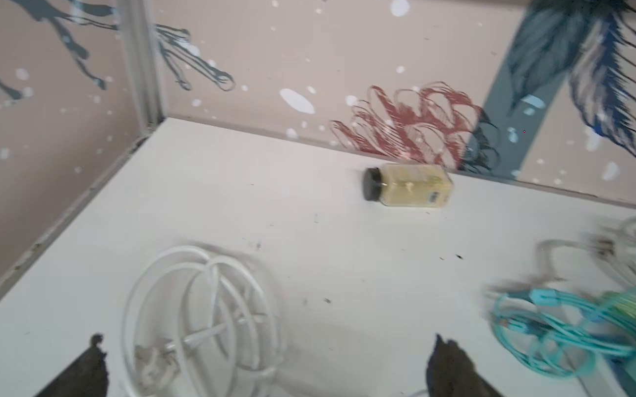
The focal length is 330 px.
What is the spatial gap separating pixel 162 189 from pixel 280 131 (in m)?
0.24

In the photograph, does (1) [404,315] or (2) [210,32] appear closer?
(1) [404,315]

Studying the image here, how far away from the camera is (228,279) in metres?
0.36

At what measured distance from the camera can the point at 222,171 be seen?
0.48 metres

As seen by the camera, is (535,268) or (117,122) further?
(117,122)

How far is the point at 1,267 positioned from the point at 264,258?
0.33 meters

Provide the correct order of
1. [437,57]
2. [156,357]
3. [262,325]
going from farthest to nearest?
[437,57], [262,325], [156,357]

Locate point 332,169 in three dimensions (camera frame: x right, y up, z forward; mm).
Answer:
(18, 44, 520)

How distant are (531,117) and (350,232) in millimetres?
326

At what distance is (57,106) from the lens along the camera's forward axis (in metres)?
0.39

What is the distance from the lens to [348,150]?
0.60m

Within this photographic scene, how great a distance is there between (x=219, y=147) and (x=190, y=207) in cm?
13.0

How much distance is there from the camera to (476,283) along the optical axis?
415 millimetres

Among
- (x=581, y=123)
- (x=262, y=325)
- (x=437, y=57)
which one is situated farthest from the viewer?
(x=581, y=123)

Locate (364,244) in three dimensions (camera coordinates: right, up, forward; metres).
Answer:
(0.053, -0.051, 0.428)

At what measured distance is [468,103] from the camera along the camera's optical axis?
21.06 inches

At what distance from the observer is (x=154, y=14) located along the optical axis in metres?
0.49

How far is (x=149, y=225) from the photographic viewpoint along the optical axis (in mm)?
392

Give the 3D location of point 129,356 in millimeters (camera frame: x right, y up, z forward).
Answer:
(-150, -117, 250)

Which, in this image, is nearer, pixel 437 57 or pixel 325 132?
pixel 437 57

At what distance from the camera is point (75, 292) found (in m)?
0.32

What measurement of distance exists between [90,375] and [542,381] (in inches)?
15.36

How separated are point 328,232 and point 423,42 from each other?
0.948 ft
